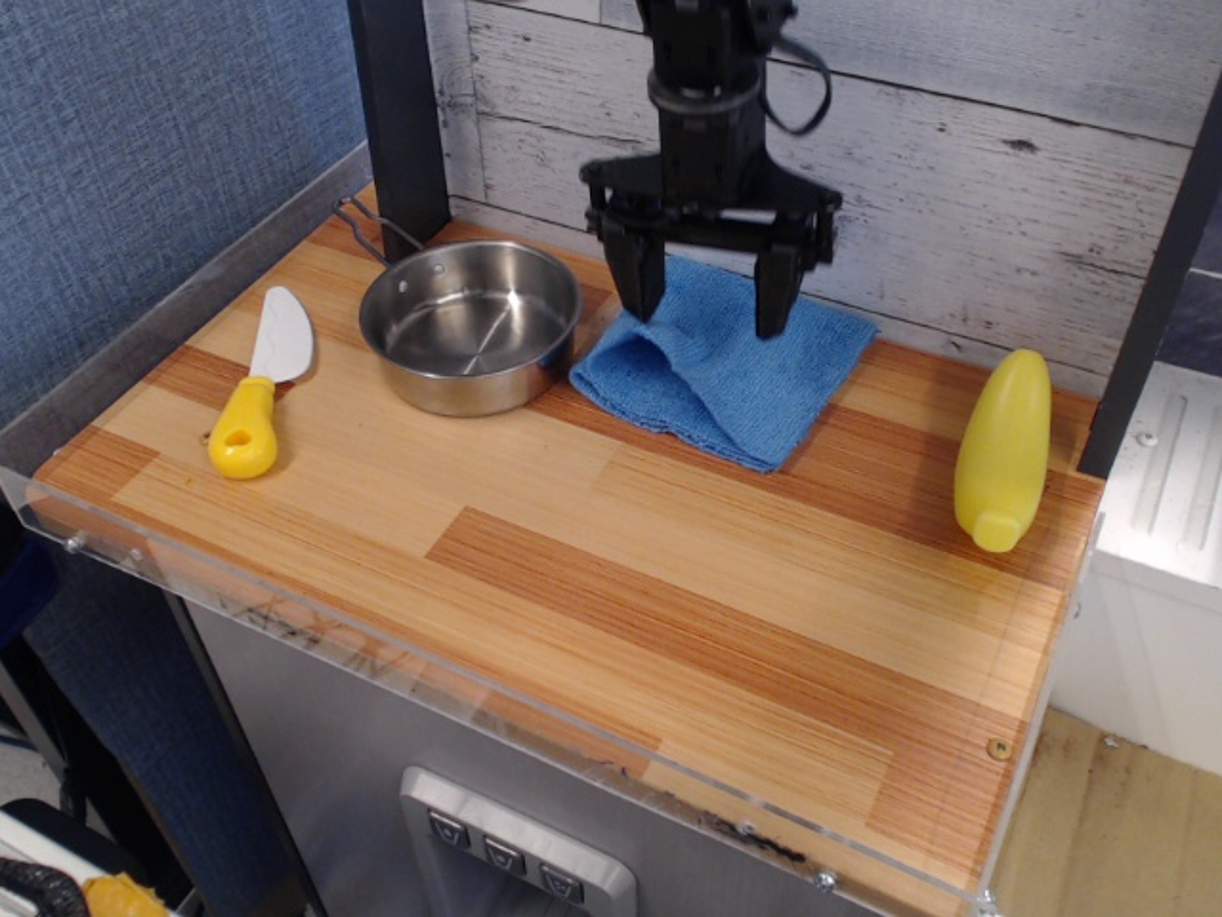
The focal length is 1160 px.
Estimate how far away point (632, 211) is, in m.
0.46
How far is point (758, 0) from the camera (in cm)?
37.2
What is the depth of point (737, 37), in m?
0.39
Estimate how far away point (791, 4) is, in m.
0.40
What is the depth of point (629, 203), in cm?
45.3
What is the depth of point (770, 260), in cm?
43.8
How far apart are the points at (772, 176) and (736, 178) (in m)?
0.02
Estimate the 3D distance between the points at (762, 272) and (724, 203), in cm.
3.1
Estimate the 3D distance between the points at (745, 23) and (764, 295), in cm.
10.6
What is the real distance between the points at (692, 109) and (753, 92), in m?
0.02
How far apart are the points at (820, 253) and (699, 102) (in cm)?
7.9
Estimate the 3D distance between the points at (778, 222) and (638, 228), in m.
0.06
